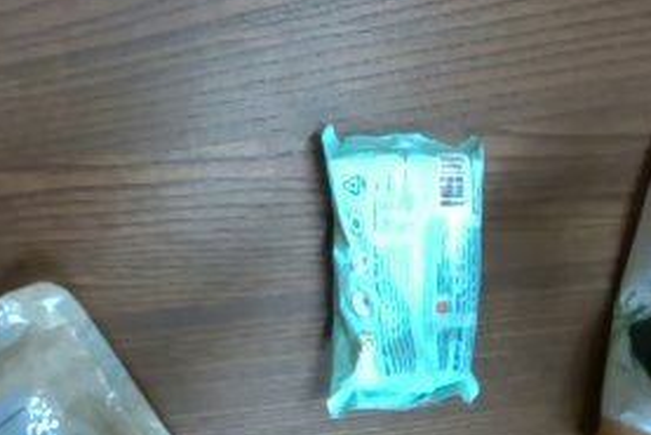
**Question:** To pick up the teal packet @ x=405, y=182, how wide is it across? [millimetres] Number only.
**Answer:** 68

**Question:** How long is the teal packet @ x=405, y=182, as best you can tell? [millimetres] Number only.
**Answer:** 126

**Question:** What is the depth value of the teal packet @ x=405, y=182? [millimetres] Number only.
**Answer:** 348

